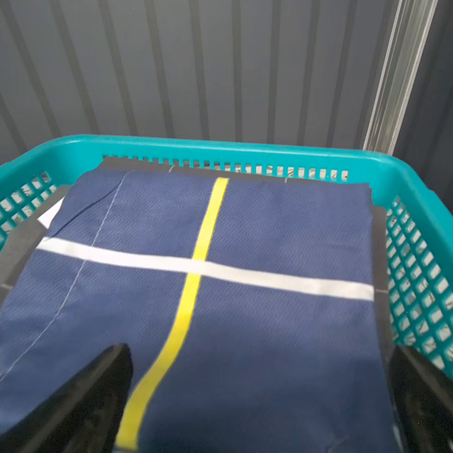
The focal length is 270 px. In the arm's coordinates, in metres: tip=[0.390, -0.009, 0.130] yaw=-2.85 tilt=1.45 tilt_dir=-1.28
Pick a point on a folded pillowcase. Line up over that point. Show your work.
Folded pillowcase: pixel (243, 240)
Spot straight below the gripper: (265, 422)
Gap right in the image ~ -0.016 m
Gap up in the image ~ 0.089 m
Image right, in the arm's axes = (cos(yaw), sin(yaw)) = (cos(-2.85), sin(-2.85)) = (-0.958, -0.287)
Image up, in the arm's axes = (-sin(yaw), cos(yaw)) = (0.287, -0.958)
Move = gap right * image right + gap up * image up = -0.016 * (-0.958, -0.287) + 0.089 * (0.287, -0.958) = (0.041, -0.081) m
Target = tip + move = (0.390, -0.009) + (0.041, -0.081) = (0.431, -0.090) m
Distance to move = sqrt(0.041**2 + (-0.081)**2) = 0.091 m
Lined up to begin with (within 0.02 m)? 0.091 >= 0.02, so no
